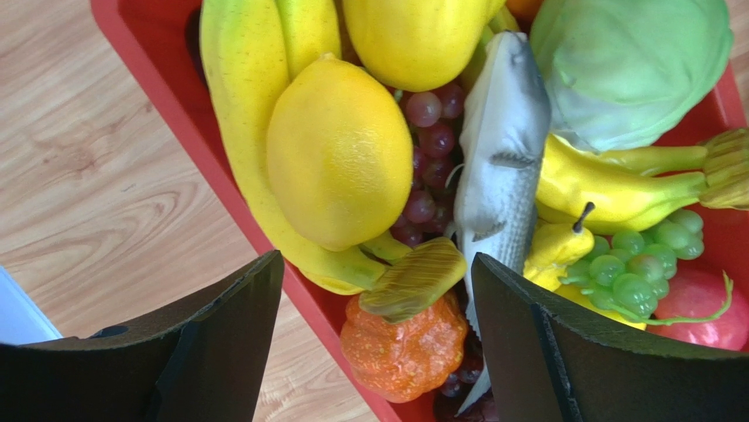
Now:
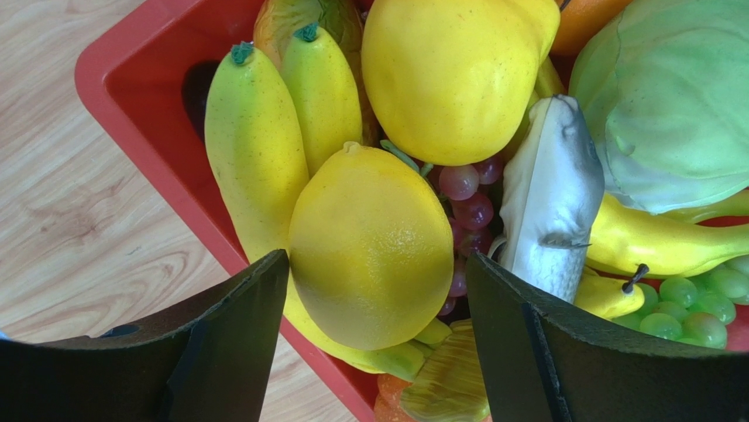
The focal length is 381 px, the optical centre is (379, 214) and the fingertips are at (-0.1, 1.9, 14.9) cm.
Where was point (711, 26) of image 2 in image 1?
out of view
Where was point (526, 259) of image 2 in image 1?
[479, 177]
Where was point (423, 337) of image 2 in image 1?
[386, 253]
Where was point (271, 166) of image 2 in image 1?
[256, 68]
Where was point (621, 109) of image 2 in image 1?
[564, 47]
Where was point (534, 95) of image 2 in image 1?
[489, 30]
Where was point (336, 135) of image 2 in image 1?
[316, 54]
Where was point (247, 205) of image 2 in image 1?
[233, 104]
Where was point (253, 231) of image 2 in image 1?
[237, 134]
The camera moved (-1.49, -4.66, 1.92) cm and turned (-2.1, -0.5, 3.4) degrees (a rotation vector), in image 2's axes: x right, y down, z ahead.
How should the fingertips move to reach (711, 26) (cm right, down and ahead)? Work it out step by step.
Same point in image 1: out of view, so can't triangulate
Estimated depth ≈ 13.1 cm
Right of the camera = (x - centre x) × depth / focal length = (711 - 379) × 13.1 / 381 = 11.4 cm
Down from the camera = (y - centre y) × depth / focal length = (26 - 214) × 13.1 / 381 = -6.5 cm
Offset = (right, down, depth) - fingertips = (11.4, -6.5, 13.1) - (-0.1, 1.9, 14.9) = (11.5, -8.4, -1.8) cm
Between the fingers? no
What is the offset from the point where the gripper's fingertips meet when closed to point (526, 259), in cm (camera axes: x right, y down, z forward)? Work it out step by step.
Same point in image 1: (479, 177)
Lens distortion: small
Without the rotation = (479, 177) rotated by (2.1, 0.5, -3.4) degrees = (480, 157)
Disparity in y = 157 - 259 = -102 px
Pixels from centre = 157 - 214 = -57 px
Depth = (focal length × move down - pixels from centre × move ahead) / disparity = (381 × (-4.66) - (-57) × 1.92) / (-102) = (-1775.46 - (-109.44)) / (-102) = -1666.02 / (-102) = 16.3 cm
Right of the camera = (x - centre x) × depth / focal length = (526 - 379) × 16.3 / 381 = 6.3 cm
Down from the camera = (y - centre y) × depth / focal length = (259 - 214) × 16.3 / 381 = 1.9 cm
Offset = (right, down, depth) - fingertips = (6.3, 1.9, 16.3) - (-0.1, 1.9, 14.9) = (6.4, 0.0, 1.4) cm
Between the fingers? no
